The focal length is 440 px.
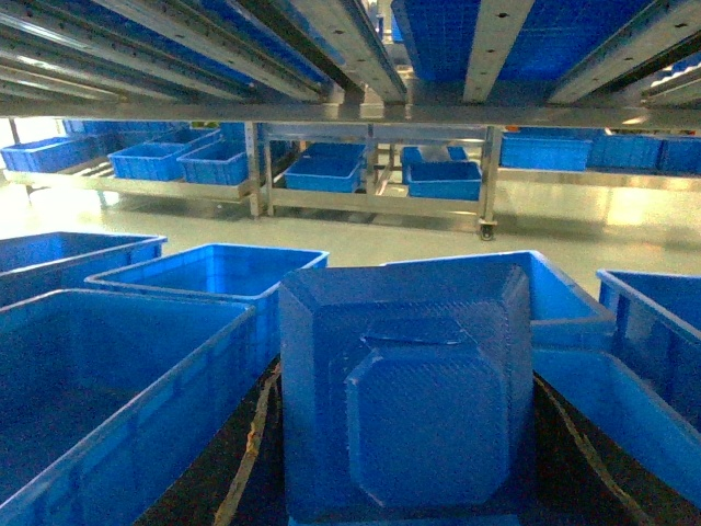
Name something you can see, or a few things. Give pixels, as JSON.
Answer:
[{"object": "empty blue bin", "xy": [111, 385]}]

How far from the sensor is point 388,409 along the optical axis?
67mm

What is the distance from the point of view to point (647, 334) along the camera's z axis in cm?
72.0

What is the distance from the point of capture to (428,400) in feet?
0.221

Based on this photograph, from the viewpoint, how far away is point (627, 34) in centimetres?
43.6

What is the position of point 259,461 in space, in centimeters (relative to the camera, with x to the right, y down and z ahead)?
(-1.5, 2.8, 6.5)

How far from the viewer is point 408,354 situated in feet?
0.220

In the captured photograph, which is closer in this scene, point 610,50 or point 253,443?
point 253,443

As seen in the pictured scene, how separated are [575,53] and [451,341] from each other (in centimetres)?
66.9

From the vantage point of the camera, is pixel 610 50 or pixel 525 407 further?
pixel 610 50

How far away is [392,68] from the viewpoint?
670 millimetres

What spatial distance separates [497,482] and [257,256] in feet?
3.427

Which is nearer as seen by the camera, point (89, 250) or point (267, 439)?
point (267, 439)

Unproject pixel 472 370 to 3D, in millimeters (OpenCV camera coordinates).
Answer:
(17, 15, 68)

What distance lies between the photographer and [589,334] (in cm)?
54.2

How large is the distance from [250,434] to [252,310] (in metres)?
0.583

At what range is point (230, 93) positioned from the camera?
34.55 inches

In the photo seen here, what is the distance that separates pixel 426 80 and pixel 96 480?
0.787 metres
